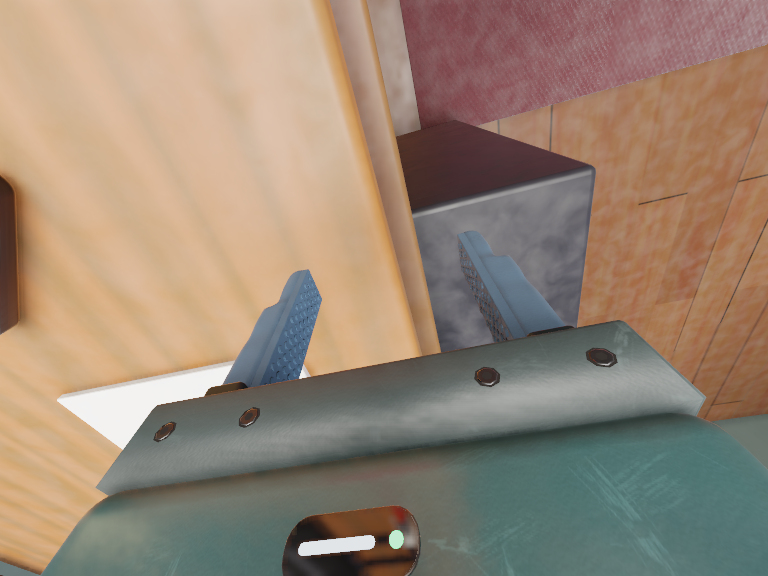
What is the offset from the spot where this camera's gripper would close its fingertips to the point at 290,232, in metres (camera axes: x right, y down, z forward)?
(-0.065, -0.028, 0.053)

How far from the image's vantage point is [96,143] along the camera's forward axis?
0.574 feet

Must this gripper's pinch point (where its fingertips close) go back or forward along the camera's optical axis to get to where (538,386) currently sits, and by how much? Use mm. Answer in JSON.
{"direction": "back", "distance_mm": 99}

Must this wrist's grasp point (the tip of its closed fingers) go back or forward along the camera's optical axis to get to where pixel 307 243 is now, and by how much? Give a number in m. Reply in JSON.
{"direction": "forward", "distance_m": 0.058}

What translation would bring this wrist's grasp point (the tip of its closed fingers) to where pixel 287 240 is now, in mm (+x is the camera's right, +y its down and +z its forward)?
(-68, -23, 56)

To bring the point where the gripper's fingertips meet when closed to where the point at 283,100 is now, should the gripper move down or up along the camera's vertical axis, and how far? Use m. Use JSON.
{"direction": "up", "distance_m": 0.093}

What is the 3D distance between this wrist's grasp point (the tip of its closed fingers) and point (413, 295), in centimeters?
13.4

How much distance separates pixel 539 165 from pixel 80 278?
1.390 feet

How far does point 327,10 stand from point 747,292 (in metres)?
1.719

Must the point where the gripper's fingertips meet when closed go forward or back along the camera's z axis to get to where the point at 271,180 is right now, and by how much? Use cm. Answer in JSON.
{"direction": "forward", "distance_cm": 3.4}

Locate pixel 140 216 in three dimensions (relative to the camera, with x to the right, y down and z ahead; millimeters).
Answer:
(-163, -48, 199)

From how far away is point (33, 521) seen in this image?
462 mm

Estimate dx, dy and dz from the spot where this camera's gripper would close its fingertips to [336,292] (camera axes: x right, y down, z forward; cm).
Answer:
(-3.8, 1.4, 8.0)

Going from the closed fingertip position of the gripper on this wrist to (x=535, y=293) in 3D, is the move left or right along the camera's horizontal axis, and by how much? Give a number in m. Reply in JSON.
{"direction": "right", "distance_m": 0.047}

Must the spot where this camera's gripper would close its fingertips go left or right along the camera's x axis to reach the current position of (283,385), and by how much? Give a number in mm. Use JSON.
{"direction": "left", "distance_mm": 24}

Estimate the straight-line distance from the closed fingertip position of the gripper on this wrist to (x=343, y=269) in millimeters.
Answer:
76

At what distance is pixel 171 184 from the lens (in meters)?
0.188

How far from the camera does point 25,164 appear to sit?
18.1 centimetres

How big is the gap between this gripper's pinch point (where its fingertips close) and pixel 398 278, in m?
0.082

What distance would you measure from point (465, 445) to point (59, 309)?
1.102 ft
